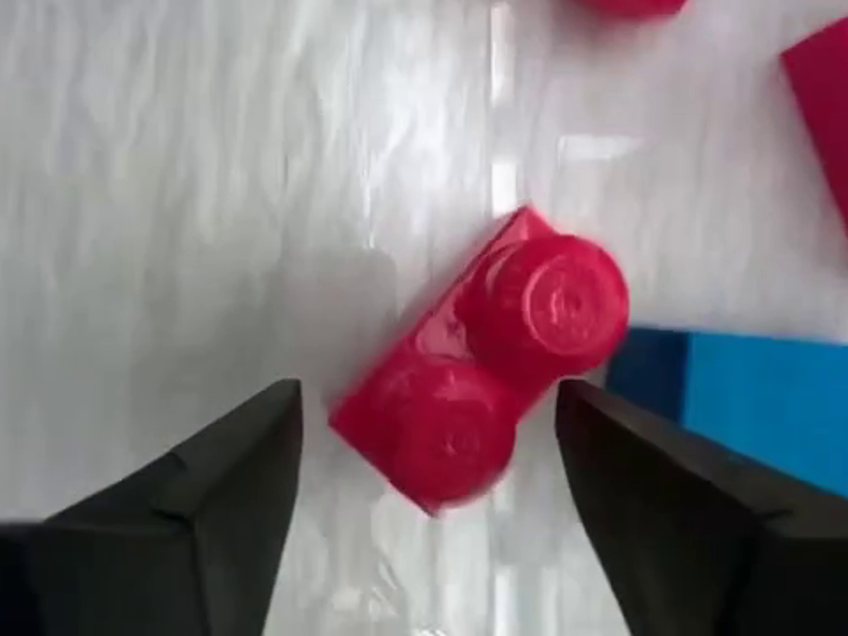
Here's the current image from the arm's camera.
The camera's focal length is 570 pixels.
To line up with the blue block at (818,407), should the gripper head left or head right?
right
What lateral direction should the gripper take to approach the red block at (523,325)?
right
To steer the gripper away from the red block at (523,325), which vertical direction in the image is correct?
down
